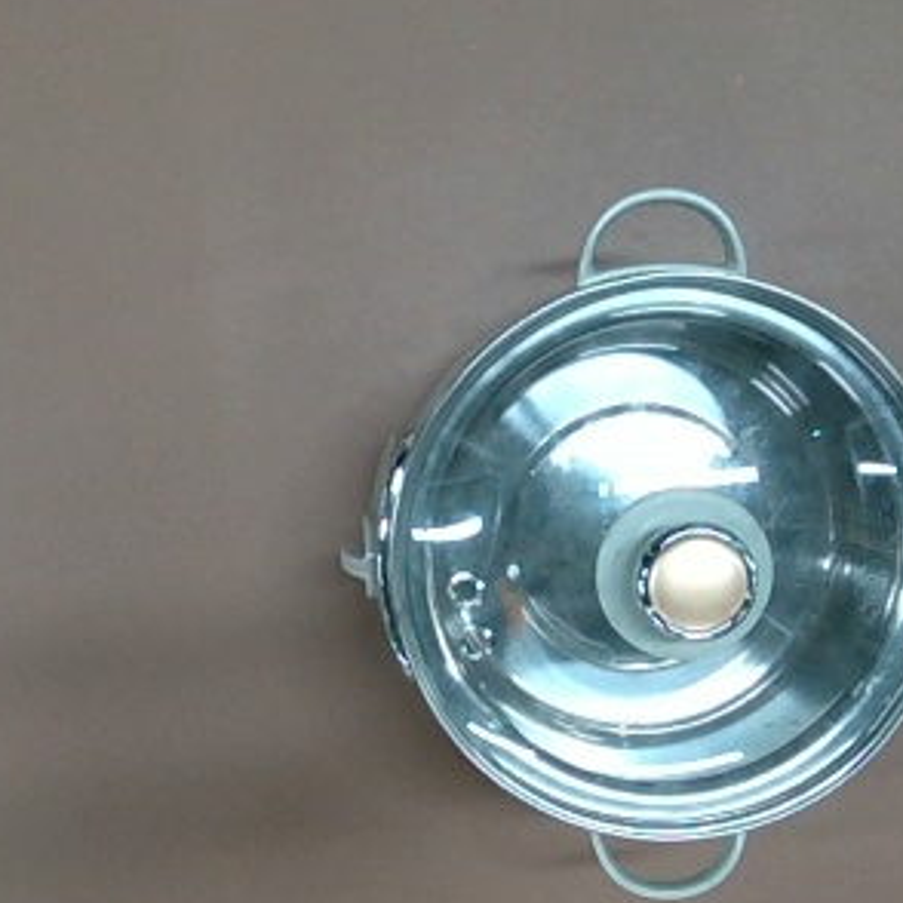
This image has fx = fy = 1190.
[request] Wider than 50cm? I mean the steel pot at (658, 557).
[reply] no
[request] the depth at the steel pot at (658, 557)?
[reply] around 45.2cm
